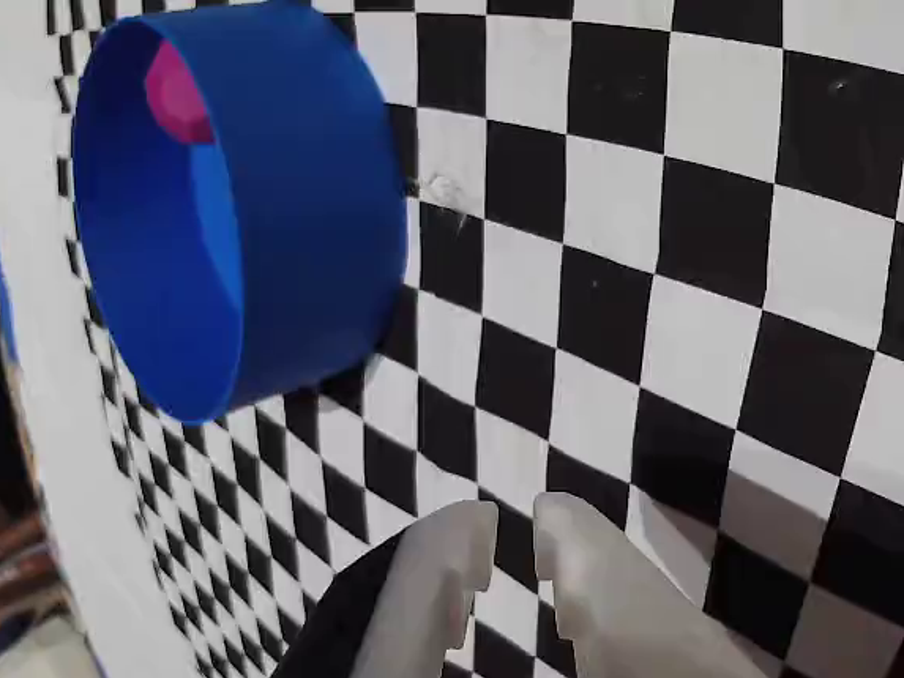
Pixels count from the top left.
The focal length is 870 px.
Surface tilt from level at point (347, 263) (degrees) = 87
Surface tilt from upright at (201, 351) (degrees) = 3
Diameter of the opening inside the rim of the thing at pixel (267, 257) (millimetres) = 99
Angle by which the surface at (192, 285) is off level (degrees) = 88
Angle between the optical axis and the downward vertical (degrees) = 51
